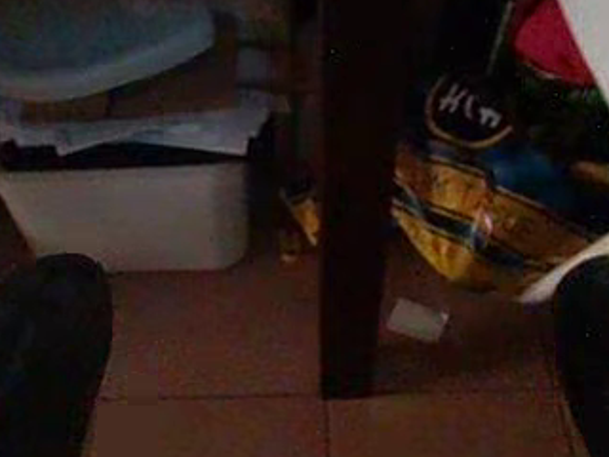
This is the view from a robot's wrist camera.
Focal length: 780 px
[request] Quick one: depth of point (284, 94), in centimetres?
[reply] 95.0 cm
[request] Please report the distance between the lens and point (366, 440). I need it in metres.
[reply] 0.843 m
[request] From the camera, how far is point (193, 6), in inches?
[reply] 34.8 in
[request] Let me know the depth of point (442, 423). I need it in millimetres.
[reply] 857 mm
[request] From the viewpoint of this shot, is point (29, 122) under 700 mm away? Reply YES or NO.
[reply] NO
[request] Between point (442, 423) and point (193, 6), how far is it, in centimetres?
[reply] 54.7 cm
